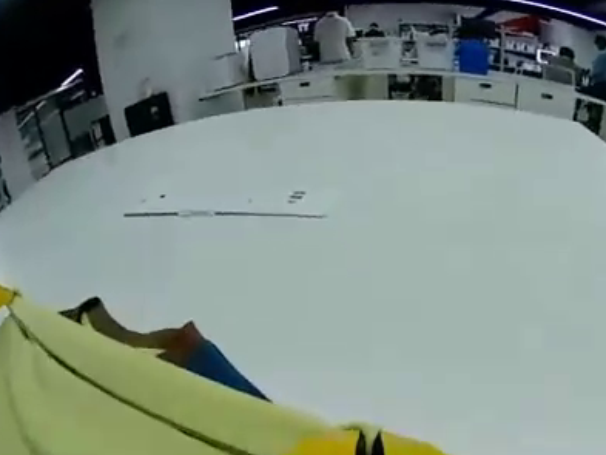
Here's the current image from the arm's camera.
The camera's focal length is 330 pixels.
Tell me how far into the scene the point at [332, 261] sits, measured from the camera. Answer in millimeters. Digits only.
224
Is the point at [401, 56] less than 1000 mm away from where the picture was taken?
no
Where along the depth axis is the point at [480, 28], counting from the camera? Answer in millimeters. Digits only.
4100
Need depth of the point at [568, 165] from the camera. Answer in millimeters. Digits only.
330
What depth does the camera see the point at [156, 188] at? Answer in millimeters. Digits only.
453
Report the point-to-point distance between the point at [286, 446] and the point at [156, 188]. Answer in millimeters. Digits only.
431
Does the point at [414, 107] or the point at [286, 446] sit farther from the camera?
point at [414, 107]
If I drew a straight line from the point at [480, 28] to the point at [332, 261], how long would it be? Answer in millimeters. Digits only.
5864
